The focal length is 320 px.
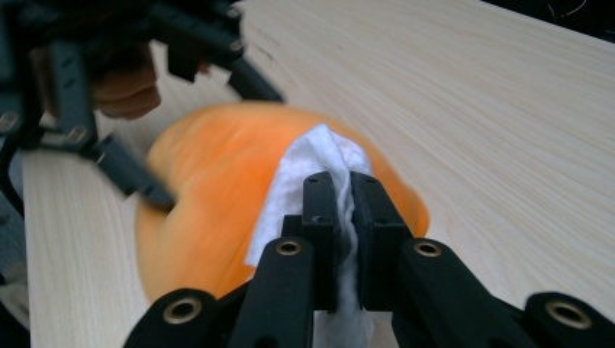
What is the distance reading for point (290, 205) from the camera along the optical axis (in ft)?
0.31

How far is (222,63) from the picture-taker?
17.3 centimetres

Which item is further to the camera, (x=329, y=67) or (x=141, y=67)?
(x=329, y=67)

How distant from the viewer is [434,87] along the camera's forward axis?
322 mm

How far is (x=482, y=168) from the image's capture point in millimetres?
244

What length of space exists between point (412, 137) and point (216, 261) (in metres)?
0.22

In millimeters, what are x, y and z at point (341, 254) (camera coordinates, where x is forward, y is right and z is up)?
(83, 9, -21)

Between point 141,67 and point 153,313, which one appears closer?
point 153,313

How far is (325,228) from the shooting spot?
0.234 feet

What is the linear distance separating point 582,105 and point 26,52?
414 mm

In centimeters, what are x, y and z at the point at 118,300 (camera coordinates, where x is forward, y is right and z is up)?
(18.6, -11.2, -7.5)

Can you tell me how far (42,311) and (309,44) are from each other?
1.182 ft

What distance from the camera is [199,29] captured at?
0.16m

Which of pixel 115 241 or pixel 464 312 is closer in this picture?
pixel 464 312

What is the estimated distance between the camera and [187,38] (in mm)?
164

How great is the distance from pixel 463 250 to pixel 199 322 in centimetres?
18.9

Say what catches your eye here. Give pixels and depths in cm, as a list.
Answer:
- ball (209,196): 9.9 cm
- wipe (319,155): 10.5 cm

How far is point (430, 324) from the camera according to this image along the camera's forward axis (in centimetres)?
5.2
